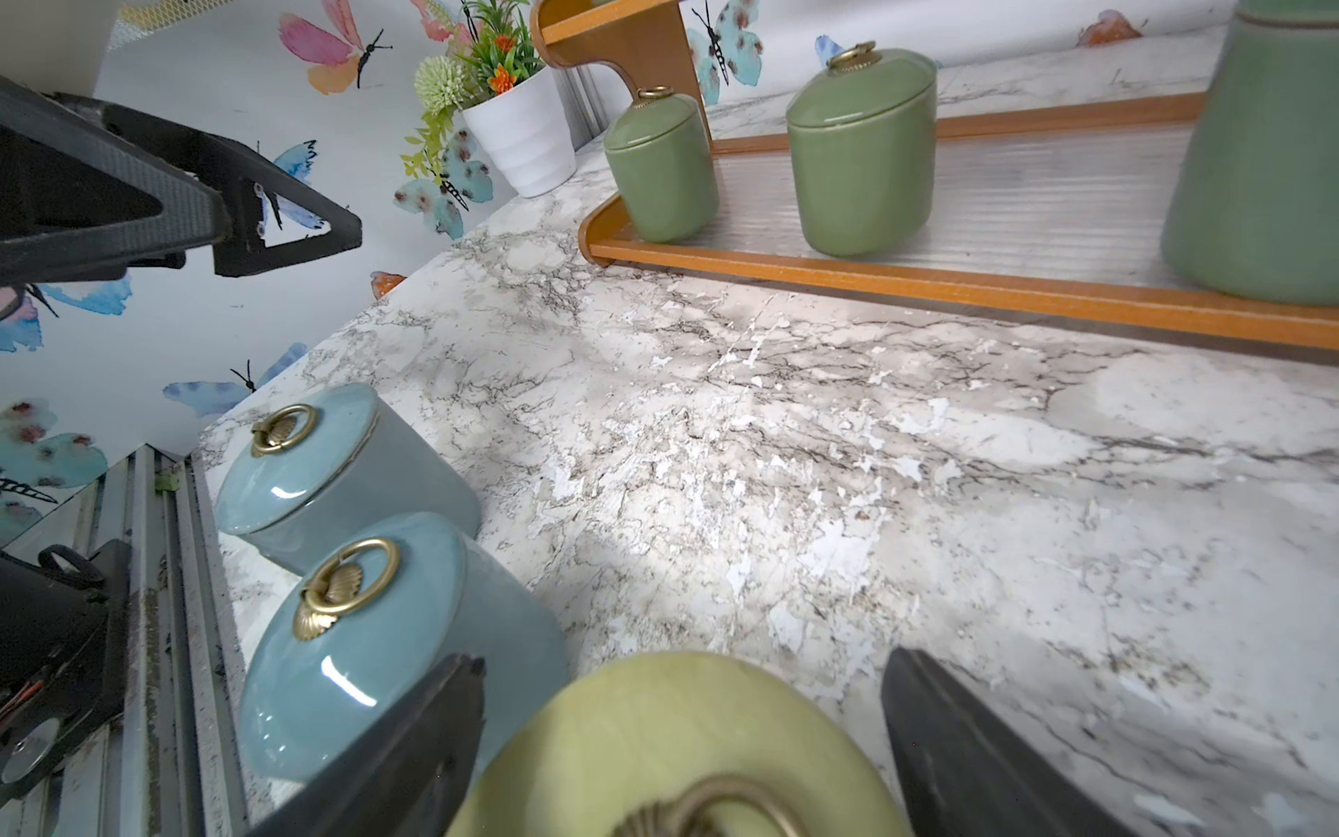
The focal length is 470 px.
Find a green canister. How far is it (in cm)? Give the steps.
Position in the image: (862, 111)
Edge pixels: (790, 149), (934, 149)
Apparent span = 934 - 790 = 144 px
Actual span ≈ 7.2 cm
Depth = focal length * actual span / apparent span = 470 * 7.2 / 144 = 23.5 cm
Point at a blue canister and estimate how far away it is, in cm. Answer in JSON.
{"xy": [337, 466], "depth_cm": 19.4}
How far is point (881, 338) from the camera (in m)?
0.252
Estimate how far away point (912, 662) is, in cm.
8.8
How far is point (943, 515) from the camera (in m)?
0.181
